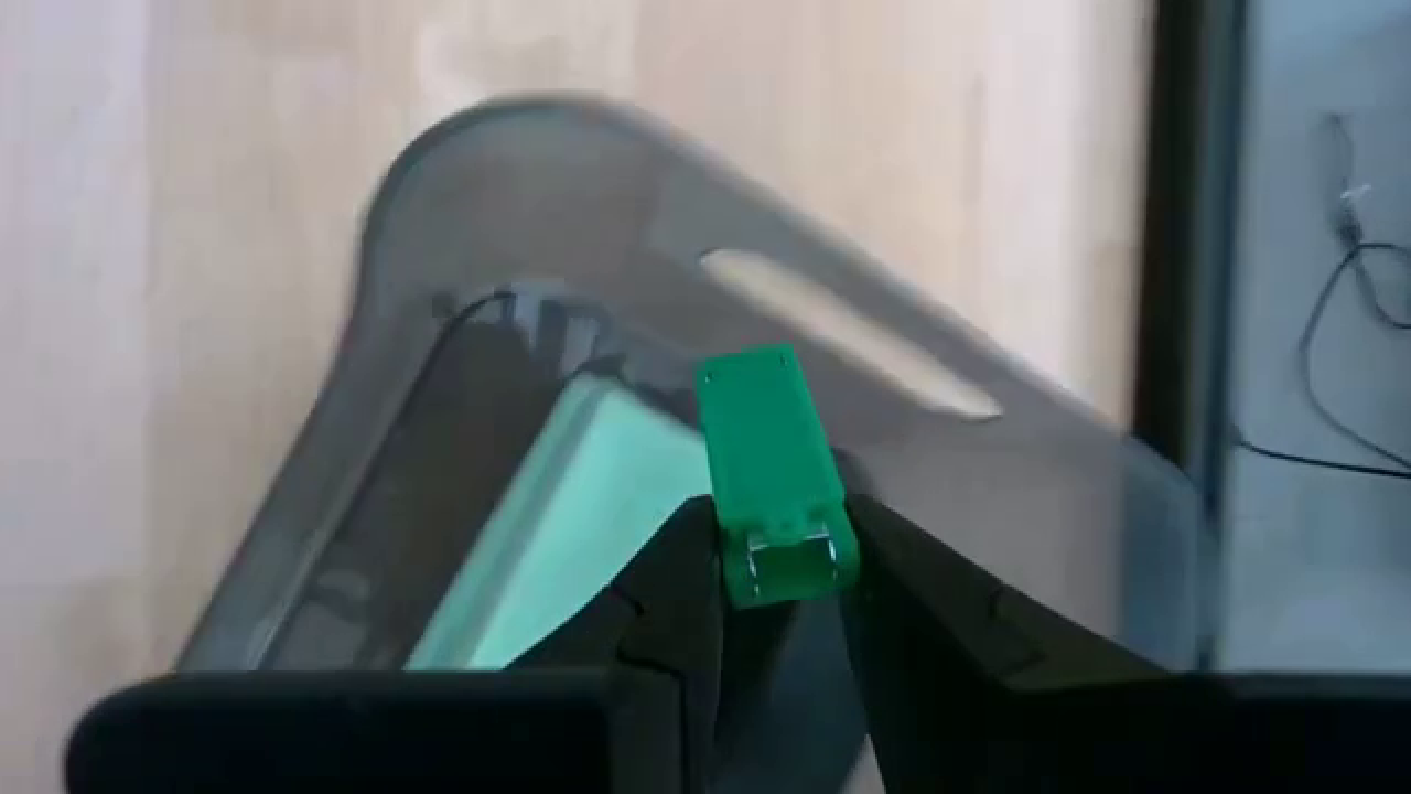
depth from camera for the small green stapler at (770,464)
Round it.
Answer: roughly 0.10 m
